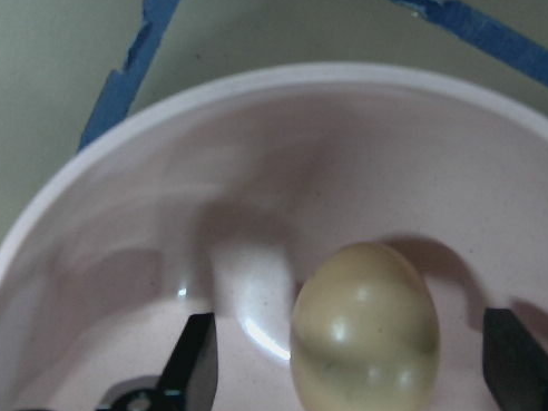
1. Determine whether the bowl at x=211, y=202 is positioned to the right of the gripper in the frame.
No
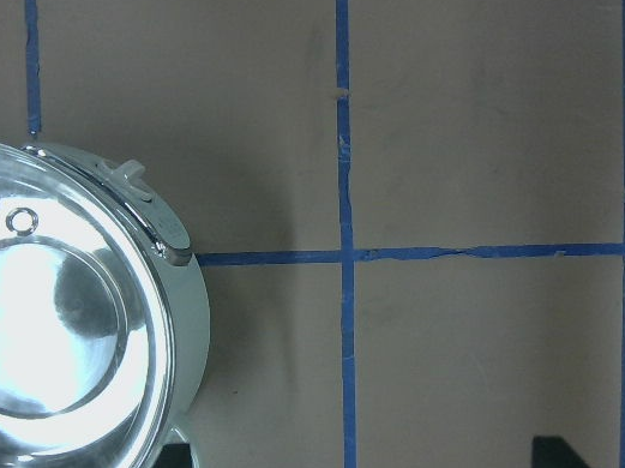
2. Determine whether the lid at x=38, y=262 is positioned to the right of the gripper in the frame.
No
